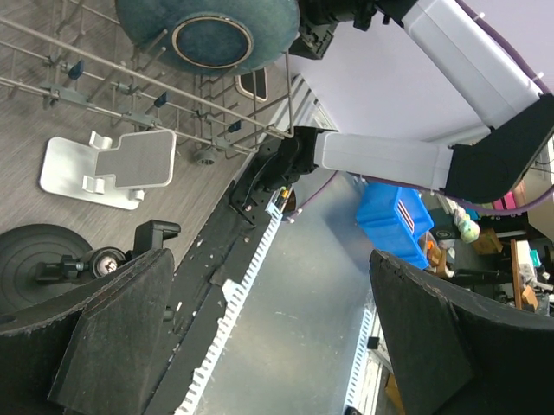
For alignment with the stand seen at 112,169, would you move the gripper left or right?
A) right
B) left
B
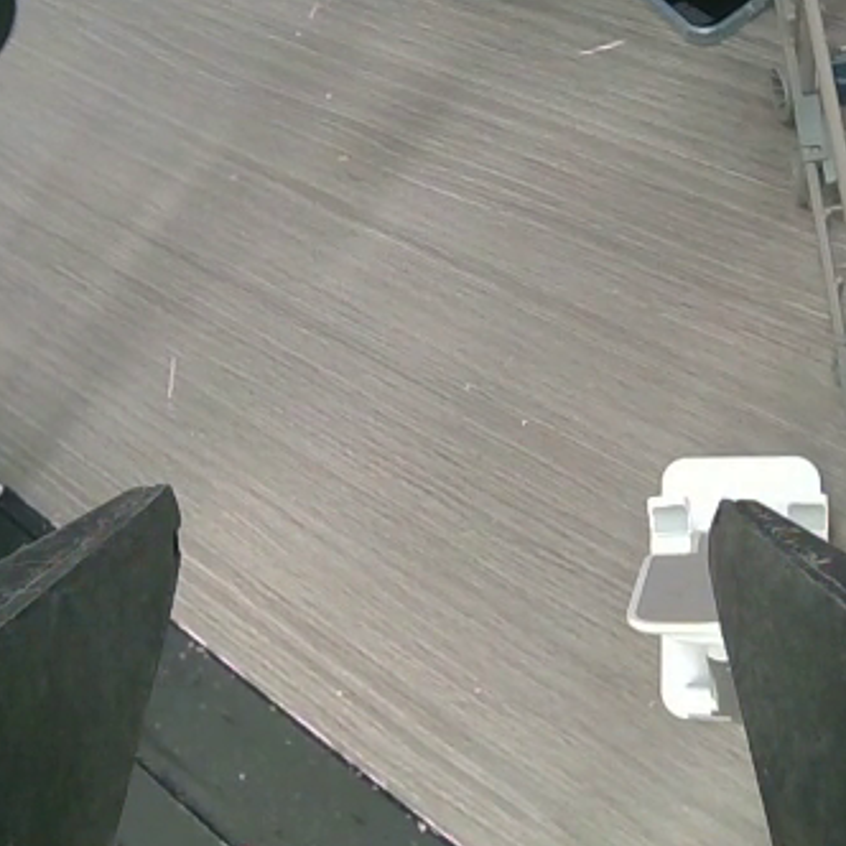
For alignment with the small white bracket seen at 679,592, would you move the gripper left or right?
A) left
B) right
B
